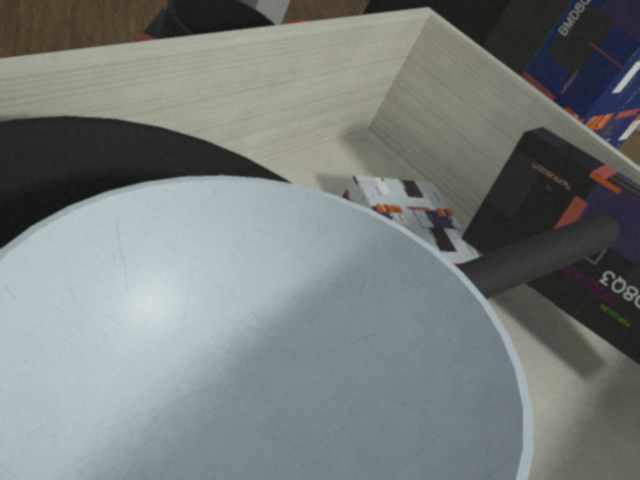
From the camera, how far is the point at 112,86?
1.087ft

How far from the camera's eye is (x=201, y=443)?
0.249 metres

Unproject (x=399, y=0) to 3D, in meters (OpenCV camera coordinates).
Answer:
(0.271, -0.815, 2.317)

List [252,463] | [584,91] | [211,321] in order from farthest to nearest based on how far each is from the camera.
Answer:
[584,91]
[211,321]
[252,463]

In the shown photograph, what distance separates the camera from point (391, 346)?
0.879 feet

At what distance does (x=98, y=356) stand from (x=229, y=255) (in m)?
0.064

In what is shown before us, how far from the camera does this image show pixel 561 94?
50.6 cm

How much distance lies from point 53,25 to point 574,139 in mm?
1678

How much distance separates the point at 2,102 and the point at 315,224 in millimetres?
144

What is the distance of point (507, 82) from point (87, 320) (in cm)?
37.9

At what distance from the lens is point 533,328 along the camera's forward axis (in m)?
0.499

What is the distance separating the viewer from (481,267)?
343mm

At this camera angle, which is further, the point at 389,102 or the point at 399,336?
the point at 389,102

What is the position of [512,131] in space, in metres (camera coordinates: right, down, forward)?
(0.149, -0.084, 0.526)

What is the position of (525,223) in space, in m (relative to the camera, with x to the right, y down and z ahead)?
(0.140, -0.011, 0.462)

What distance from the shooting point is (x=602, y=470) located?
424mm

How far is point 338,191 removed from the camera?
52.3cm

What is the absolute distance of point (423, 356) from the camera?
258 mm

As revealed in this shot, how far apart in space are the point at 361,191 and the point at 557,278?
0.147m

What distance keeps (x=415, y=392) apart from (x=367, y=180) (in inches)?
10.32

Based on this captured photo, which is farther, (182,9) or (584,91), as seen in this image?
(584,91)

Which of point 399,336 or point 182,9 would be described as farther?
point 182,9

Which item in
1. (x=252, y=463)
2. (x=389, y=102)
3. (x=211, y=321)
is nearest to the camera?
(x=252, y=463)
